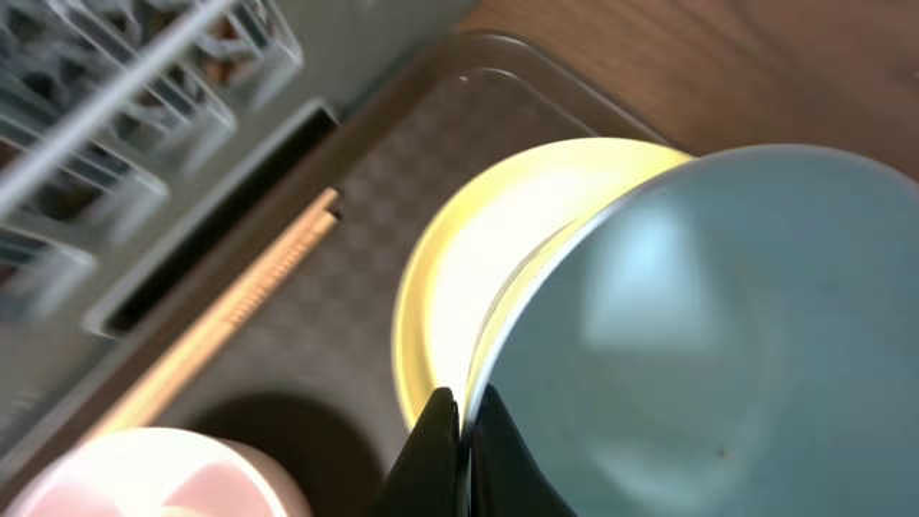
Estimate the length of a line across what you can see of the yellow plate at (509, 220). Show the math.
Real size ≈ 14.7 cm
Opposite edges: (395, 373), (606, 138)
Apparent size = √((606 − 395)² + (373 − 138)²) = 316 px
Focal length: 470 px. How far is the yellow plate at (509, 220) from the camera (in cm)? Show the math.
Depth = focal length × real size ÷ apparent size = 470 × 14.7 ÷ 316 = 21.9 cm
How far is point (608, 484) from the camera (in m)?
0.128
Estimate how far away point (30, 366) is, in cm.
19.3
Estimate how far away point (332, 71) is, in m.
0.221
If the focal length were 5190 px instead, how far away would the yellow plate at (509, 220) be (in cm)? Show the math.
Depth = focal length × real size ÷ apparent size = 5190 × 14.7 ÷ 316 = 241.4 cm
